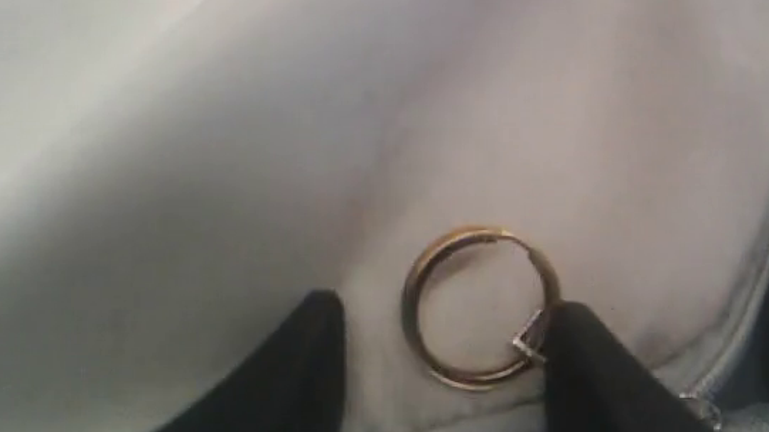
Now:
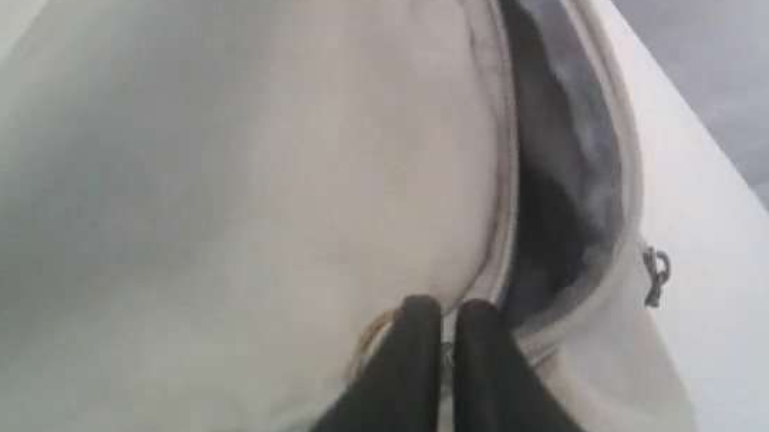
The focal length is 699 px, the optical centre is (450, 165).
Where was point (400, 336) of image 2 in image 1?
on the gripper
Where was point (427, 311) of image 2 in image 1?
on the gripper
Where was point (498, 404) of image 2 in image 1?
on the gripper
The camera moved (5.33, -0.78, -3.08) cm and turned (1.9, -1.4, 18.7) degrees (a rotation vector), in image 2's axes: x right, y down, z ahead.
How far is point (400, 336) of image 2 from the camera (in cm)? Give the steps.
Same point in image 1: it moves with the camera, so can't triangulate
Estimated depth ≈ 10.1 cm
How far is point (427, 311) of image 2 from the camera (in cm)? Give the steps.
Same point in image 1: it moves with the camera, so can't triangulate
Estimated depth ≈ 11.0 cm
